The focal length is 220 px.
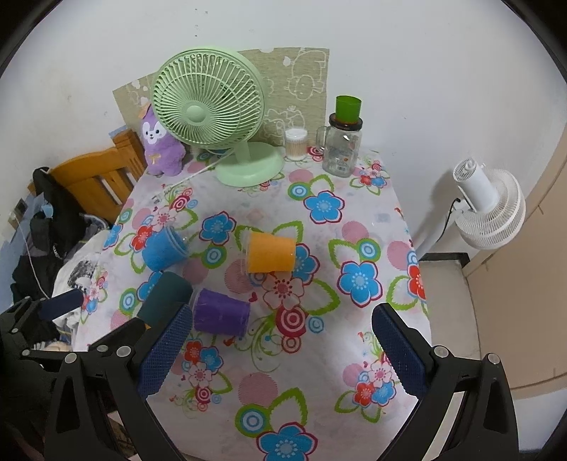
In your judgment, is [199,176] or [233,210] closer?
[233,210]

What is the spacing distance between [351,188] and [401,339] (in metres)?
0.438

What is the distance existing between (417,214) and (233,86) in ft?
2.691

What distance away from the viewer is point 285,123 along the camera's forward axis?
1.704ft

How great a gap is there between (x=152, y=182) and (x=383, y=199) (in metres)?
0.612

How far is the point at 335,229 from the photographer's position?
1.337ft

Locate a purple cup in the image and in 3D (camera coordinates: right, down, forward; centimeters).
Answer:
[222, 316], at (-8.0, 9.8, 27.2)

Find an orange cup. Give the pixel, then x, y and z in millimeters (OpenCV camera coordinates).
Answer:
(271, 255), at (-15, 19, 324)

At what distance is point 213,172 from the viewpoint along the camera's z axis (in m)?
0.527

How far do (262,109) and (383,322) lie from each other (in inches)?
13.73

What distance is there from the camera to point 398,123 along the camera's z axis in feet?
1.569

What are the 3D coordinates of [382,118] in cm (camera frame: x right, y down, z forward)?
(27.2, -33.4, 47.6)

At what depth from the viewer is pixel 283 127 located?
53.0 cm

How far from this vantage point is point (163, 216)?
456 millimetres

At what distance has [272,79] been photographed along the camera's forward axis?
414mm

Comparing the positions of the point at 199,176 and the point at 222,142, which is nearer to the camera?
the point at 222,142

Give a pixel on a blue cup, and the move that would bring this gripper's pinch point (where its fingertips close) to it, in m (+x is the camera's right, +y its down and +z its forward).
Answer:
(163,250), offset (-0.206, -0.023, 0.210)

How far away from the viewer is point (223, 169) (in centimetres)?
50.4

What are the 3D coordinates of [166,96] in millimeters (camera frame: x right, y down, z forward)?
(-189, -240, 260)

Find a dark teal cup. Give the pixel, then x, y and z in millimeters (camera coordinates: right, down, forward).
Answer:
(167, 296), at (-177, 83, 297)

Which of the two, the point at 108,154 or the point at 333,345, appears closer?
the point at 333,345
